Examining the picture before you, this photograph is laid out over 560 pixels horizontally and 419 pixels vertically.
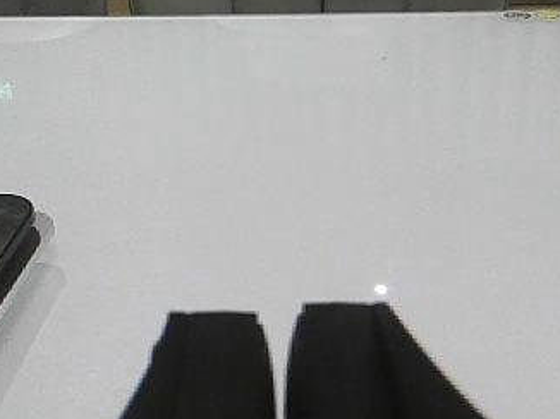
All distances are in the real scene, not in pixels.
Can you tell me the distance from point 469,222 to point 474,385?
0.14 m

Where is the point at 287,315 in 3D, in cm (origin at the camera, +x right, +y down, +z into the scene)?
(0.4, 5.2, 42.7)

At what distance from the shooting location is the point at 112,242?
489 millimetres

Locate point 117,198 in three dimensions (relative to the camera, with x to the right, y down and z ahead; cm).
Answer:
(-10.3, -0.7, 53.6)

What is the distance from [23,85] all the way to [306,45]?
25.6 cm

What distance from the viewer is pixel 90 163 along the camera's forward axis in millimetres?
578

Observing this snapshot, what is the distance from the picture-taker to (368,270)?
1.506ft

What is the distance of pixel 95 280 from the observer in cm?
45.6

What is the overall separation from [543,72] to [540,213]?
0.23 m

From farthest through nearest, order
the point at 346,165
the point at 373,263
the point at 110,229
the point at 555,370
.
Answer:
the point at 346,165, the point at 110,229, the point at 373,263, the point at 555,370

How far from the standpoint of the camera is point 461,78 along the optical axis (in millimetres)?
690

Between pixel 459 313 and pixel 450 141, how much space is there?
196mm

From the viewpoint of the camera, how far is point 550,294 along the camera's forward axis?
43.7 cm

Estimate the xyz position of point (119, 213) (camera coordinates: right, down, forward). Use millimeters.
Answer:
(-99, 3, 518)

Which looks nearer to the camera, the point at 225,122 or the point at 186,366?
the point at 186,366

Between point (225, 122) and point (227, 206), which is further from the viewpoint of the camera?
point (225, 122)

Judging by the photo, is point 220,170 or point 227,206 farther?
point 220,170

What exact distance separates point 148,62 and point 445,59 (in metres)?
0.26

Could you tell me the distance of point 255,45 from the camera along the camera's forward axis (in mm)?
780

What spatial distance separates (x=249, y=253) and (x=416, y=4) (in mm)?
682

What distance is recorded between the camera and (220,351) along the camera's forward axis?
0.344 ft

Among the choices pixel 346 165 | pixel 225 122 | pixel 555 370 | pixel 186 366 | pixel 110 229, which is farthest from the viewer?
pixel 225 122

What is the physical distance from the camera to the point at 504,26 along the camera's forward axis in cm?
79.3
